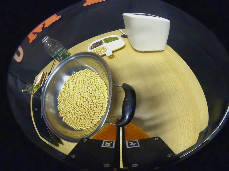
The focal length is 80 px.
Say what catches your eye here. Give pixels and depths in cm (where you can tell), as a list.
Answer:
- black induction cooktop [37, 113]
- steel pot [61, 78]: 24.0 cm
- white toaster [146, 32]
- water bottle [57, 49]
- wooden table [169, 90]

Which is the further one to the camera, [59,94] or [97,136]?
[59,94]

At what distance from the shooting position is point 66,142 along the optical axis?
0.491 feet

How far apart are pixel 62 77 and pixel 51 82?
4.9 cm

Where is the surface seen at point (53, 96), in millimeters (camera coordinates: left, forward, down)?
(229, 224, 37)

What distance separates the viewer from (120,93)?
0.18m

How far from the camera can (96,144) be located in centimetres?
5.4

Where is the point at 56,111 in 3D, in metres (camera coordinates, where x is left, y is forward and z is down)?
(0.205, 0.205, 0.097)

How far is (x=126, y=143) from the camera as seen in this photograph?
0.06m

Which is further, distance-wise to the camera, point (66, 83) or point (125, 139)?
point (66, 83)

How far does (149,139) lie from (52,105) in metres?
0.30

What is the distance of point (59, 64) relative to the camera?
0.715ft

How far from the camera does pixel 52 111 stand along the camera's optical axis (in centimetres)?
19.7

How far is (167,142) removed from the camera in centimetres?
9.8

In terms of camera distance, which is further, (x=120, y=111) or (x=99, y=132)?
(x=120, y=111)

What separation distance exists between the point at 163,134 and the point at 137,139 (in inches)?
4.07

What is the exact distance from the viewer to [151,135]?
12.1 cm

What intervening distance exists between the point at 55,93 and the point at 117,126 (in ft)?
0.85
